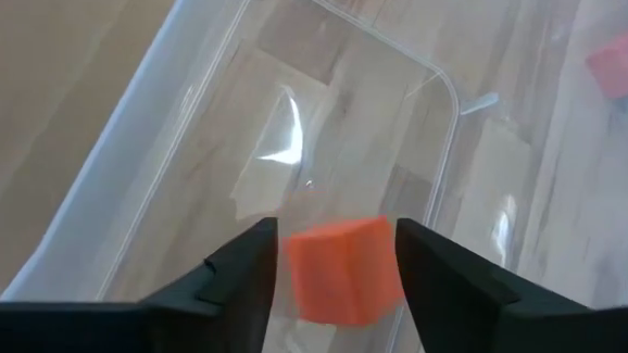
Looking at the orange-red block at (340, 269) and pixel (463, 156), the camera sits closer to the orange-red block at (340, 269).
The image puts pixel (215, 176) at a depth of 142 millimeters.
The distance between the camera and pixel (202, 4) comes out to 149 millimeters.
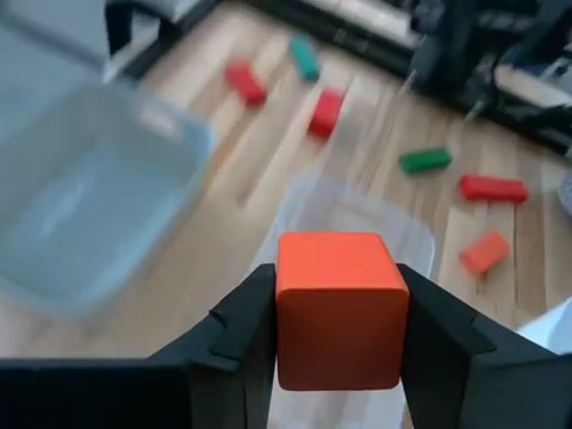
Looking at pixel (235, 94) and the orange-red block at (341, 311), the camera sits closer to the orange-red block at (341, 311).
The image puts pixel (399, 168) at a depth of 488 millimeters.
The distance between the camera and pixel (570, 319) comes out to 352 millimeters.
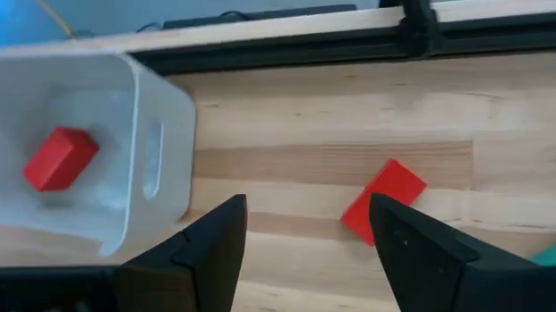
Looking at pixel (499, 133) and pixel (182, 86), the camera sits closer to pixel (499, 133).
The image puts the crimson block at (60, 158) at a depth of 274 millimeters.
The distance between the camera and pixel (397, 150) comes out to 229 millimeters.
